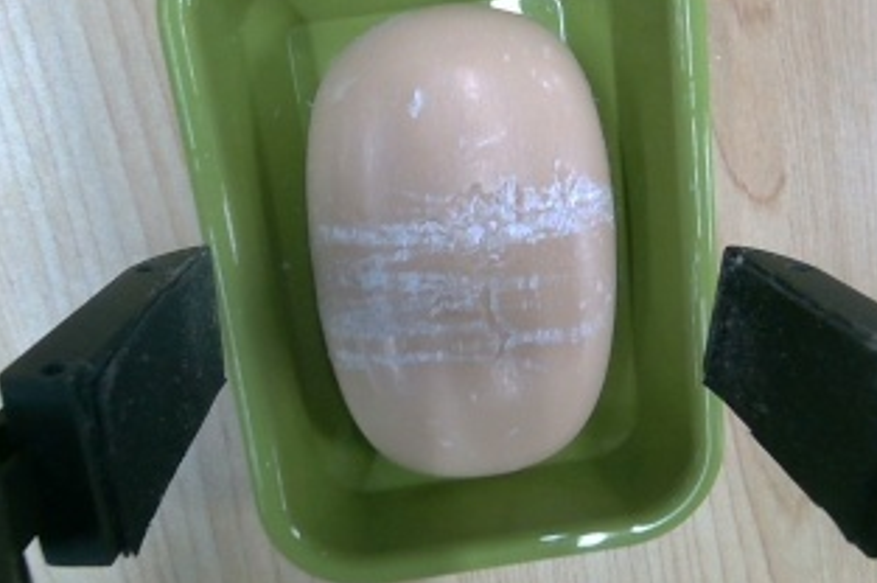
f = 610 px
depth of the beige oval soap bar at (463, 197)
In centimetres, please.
approximately 10.0 centimetres

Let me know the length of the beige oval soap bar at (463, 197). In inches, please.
approximately 3.4 inches

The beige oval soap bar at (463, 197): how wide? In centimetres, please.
approximately 5.3 centimetres

